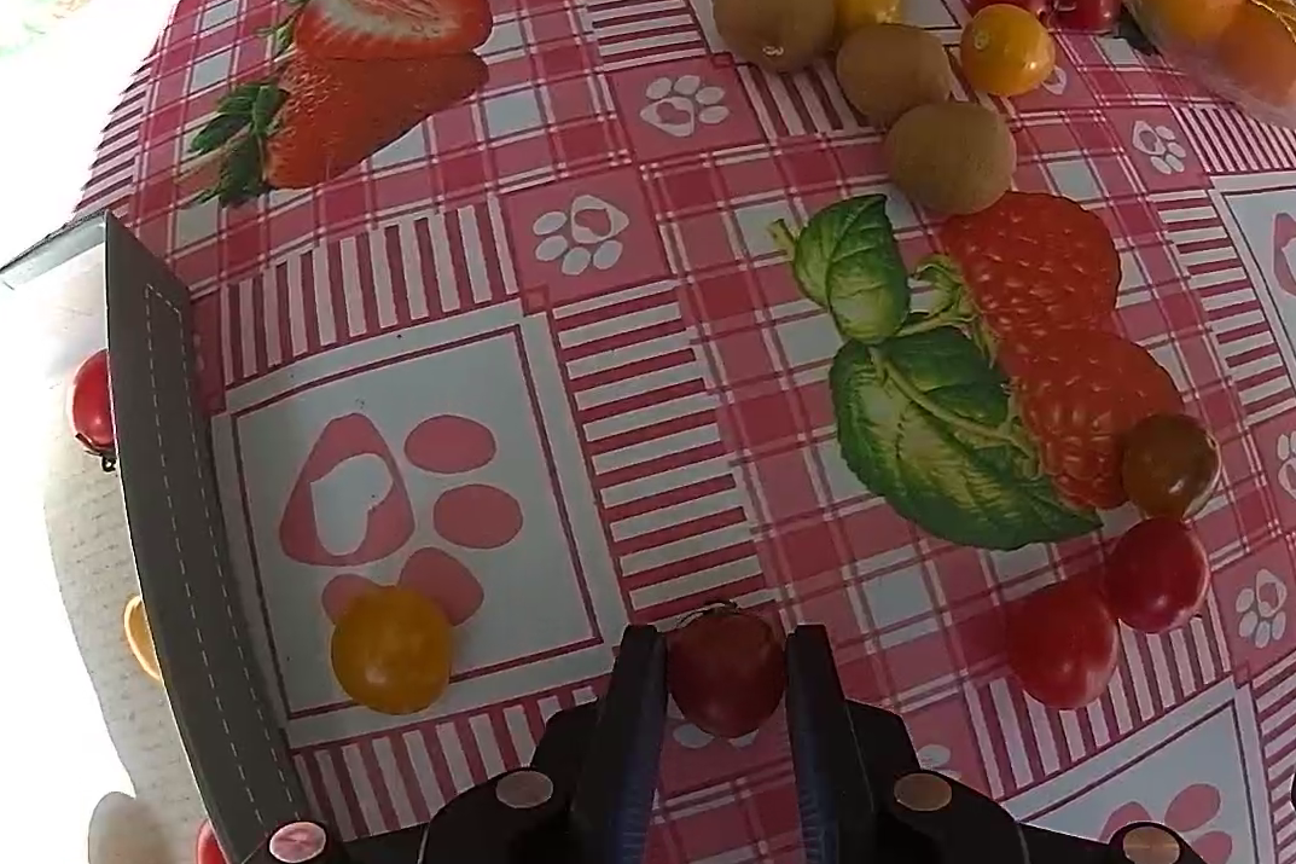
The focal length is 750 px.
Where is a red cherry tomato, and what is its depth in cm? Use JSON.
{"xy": [727, 674], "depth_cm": 11.6}
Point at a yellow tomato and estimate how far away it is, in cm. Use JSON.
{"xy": [391, 650], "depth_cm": 10.7}
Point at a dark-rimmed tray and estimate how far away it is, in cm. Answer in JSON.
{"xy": [172, 479], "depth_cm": 10.5}
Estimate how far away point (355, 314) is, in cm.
13.4
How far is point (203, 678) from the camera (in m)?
0.094
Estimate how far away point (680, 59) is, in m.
0.157
